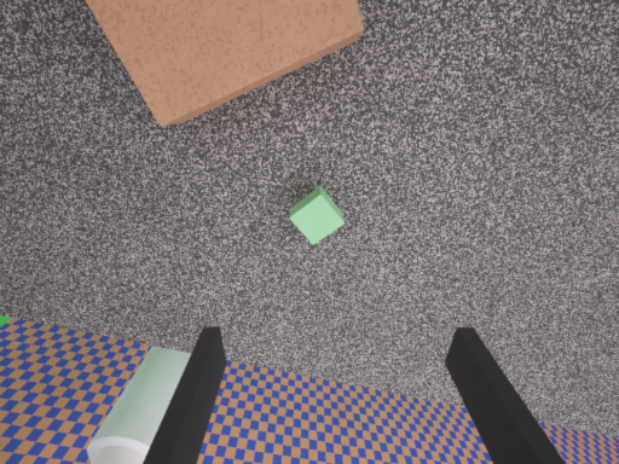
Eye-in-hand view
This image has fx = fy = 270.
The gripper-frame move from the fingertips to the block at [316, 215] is 5 mm to the left, 2 mm up and 110 mm forward.
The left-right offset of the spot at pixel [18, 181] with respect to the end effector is 233 mm to the left.
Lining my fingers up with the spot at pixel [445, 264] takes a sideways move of 110 mm to the right.
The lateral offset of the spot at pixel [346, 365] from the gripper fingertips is 30 mm to the right.
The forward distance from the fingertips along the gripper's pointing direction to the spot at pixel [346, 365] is 125 mm.
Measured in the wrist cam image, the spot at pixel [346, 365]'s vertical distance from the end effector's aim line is 184 mm down.
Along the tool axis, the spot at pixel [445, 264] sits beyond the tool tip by 129 mm.
